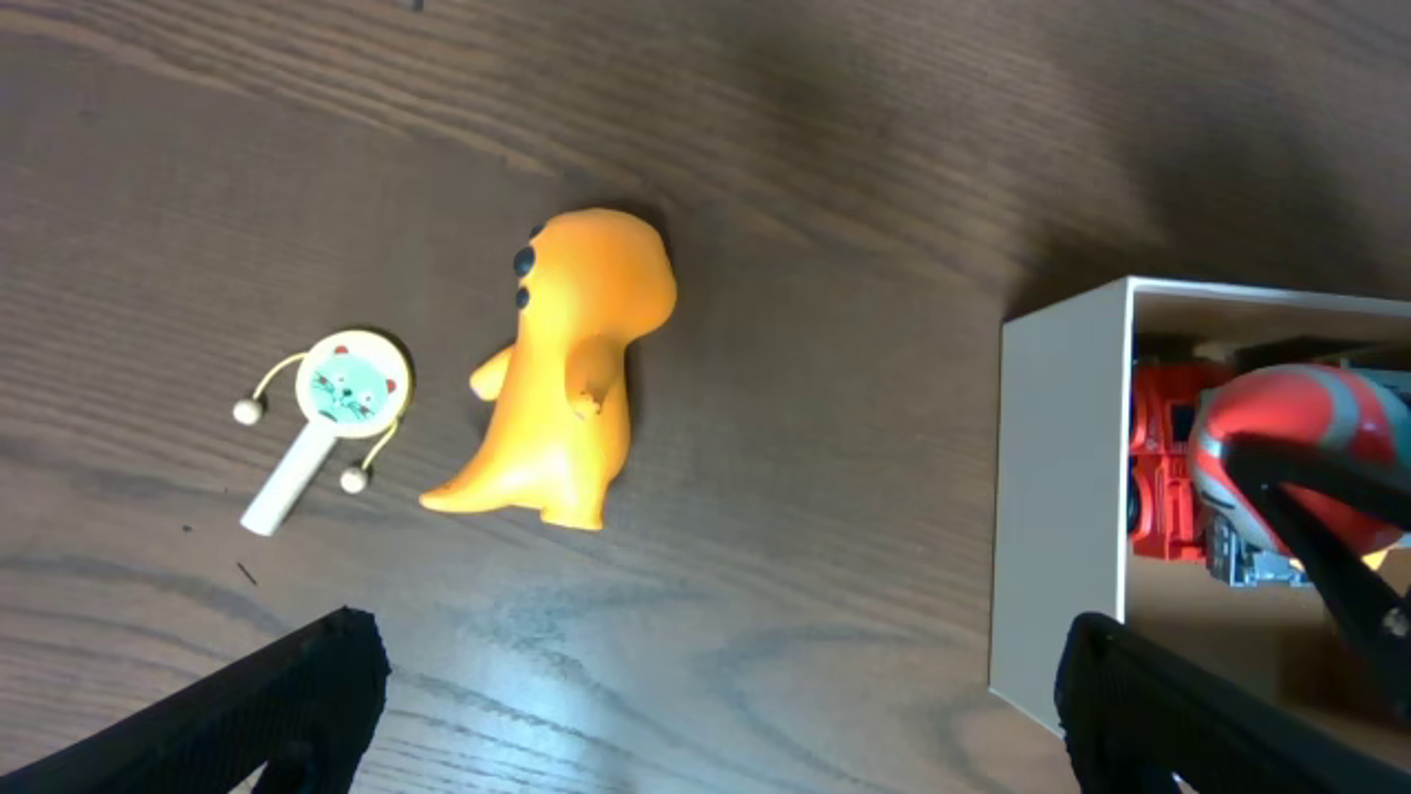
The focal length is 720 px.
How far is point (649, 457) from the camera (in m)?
0.35
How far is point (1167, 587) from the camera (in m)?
0.37
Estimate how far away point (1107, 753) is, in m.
0.08
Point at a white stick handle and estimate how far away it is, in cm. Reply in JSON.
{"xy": [311, 448], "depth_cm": 32.7}
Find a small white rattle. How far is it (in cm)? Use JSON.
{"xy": [356, 371], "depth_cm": 33.3}
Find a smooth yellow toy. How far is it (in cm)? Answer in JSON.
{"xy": [596, 298], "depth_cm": 29.3}
